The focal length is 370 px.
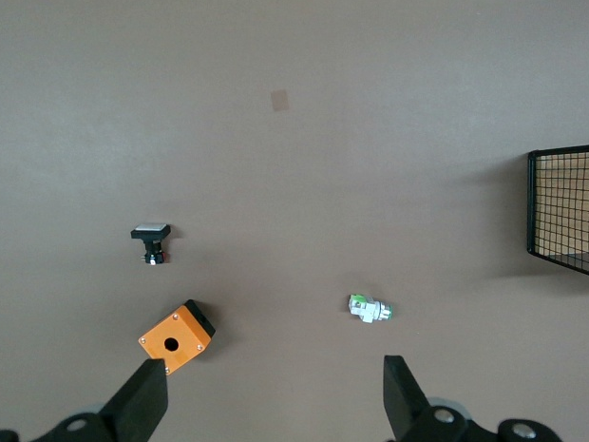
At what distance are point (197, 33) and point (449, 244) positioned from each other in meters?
0.496

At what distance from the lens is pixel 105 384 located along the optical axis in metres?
0.630

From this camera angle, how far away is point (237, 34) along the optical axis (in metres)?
0.543

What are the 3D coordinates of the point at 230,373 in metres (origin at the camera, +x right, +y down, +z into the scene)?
(-0.108, 0.256, 0.615)

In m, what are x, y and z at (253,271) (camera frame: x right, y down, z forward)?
(-0.066, 0.081, 0.589)

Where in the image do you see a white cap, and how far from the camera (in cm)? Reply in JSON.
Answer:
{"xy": [152, 243], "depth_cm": 56.7}

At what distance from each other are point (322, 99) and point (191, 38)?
0.700 feet

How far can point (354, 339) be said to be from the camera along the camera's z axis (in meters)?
0.595

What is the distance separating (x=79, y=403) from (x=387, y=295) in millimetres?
562

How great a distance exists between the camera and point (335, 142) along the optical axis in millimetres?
555

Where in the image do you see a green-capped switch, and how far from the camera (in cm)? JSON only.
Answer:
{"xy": [370, 307], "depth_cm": 54.8}

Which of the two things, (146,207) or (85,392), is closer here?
(146,207)

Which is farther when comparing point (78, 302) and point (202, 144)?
point (78, 302)

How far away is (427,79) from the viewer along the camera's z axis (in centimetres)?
53.6

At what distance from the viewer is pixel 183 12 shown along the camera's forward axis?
0.543m

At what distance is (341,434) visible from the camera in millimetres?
619

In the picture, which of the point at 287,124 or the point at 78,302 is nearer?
the point at 287,124

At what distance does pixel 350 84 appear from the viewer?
1.782 ft

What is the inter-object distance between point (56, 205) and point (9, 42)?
250 mm
